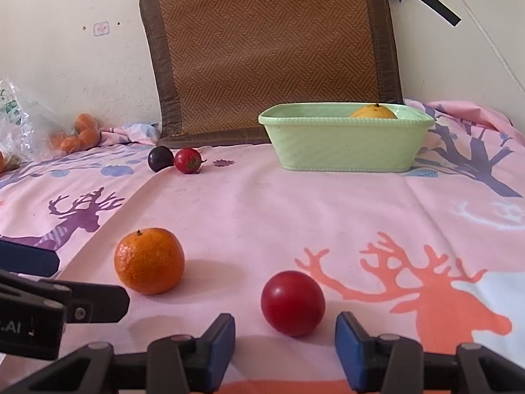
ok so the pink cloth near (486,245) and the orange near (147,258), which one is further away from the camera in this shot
pink cloth
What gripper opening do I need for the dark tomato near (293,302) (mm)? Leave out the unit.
28
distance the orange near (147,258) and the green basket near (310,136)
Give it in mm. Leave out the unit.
209
